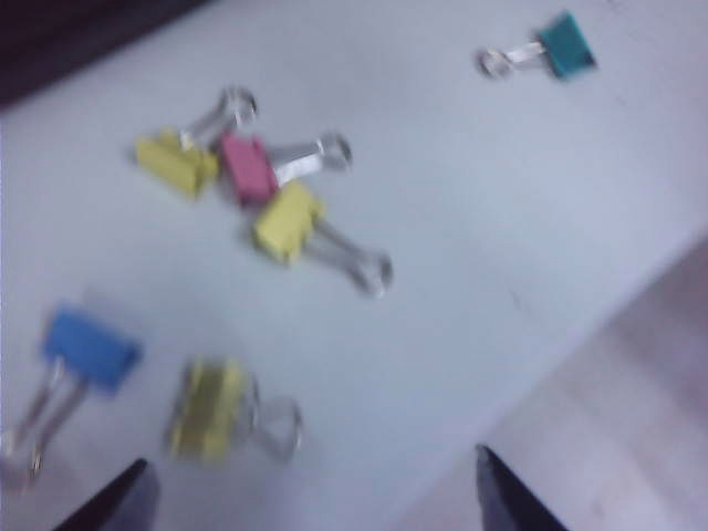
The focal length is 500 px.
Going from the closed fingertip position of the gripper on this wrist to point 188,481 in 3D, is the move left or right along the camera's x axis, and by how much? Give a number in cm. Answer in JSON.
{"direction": "left", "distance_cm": 4.1}

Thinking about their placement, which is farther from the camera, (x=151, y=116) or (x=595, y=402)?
(x=595, y=402)

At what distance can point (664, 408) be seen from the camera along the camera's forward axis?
0.220 metres

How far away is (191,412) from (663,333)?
0.210m

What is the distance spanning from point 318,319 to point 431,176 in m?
0.072

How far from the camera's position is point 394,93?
20.7 cm

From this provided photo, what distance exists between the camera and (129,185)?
17.7 cm

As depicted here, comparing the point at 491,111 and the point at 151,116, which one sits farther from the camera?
the point at 491,111

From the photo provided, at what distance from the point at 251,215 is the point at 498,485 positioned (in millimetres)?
124

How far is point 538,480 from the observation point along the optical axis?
0.653ft

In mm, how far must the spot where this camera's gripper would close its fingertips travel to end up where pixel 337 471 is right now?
60

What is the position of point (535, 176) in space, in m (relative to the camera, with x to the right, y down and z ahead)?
(0.068, -0.036, 0.200)

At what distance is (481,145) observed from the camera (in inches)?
7.95

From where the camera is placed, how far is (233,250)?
17.3 cm

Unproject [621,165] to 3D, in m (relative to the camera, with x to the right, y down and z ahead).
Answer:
(0.106, -0.042, 0.207)

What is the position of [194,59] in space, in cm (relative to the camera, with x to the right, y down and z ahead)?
(-6.7, -8.3, 20.1)

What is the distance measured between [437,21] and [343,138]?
78mm

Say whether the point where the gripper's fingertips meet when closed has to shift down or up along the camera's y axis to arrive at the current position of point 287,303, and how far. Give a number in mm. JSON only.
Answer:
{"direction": "up", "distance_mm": 26}

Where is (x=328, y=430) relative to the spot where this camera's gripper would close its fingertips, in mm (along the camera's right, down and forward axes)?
(-2, 13, 60)

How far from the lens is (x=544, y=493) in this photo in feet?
0.649

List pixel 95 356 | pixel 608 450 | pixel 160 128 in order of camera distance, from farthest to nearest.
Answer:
1. pixel 608 450
2. pixel 160 128
3. pixel 95 356

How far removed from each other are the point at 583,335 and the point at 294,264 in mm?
104

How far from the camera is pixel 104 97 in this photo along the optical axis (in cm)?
18.9

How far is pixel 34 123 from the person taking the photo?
0.182 m

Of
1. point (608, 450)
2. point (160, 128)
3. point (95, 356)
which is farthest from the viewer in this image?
point (608, 450)

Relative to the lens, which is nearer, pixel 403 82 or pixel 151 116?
pixel 151 116

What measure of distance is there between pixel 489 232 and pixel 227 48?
129 millimetres
